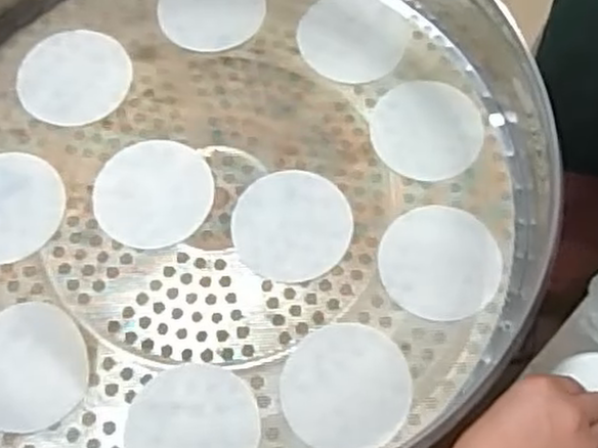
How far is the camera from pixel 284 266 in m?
0.587

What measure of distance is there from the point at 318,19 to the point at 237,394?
344 millimetres

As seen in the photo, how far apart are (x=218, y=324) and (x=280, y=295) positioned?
0.171 feet

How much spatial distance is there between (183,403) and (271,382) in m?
0.066

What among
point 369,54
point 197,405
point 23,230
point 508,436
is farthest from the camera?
point 369,54

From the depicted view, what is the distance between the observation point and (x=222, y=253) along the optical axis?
59.2 centimetres

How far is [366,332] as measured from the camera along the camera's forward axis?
1.846ft

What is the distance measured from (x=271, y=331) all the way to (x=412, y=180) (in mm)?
171

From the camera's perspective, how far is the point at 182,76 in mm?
660

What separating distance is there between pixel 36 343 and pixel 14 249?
0.088m

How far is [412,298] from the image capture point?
0.570m

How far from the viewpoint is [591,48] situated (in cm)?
68.4

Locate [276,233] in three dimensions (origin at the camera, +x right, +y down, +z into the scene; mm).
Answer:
(-17, 8, 598)

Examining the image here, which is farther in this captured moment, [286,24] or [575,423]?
[286,24]

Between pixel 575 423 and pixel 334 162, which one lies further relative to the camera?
pixel 334 162

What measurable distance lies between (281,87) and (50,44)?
208mm

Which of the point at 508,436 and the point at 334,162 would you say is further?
the point at 334,162

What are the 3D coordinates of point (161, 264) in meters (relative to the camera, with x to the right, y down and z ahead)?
(-0.108, 0.032, 0.590)

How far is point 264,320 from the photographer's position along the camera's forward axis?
571mm

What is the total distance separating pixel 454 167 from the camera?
61.5 centimetres

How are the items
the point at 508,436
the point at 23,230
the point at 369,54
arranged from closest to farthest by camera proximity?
1. the point at 508,436
2. the point at 23,230
3. the point at 369,54

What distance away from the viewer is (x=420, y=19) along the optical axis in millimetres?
676

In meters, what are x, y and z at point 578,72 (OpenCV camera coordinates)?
(0.273, -0.148, 0.710)
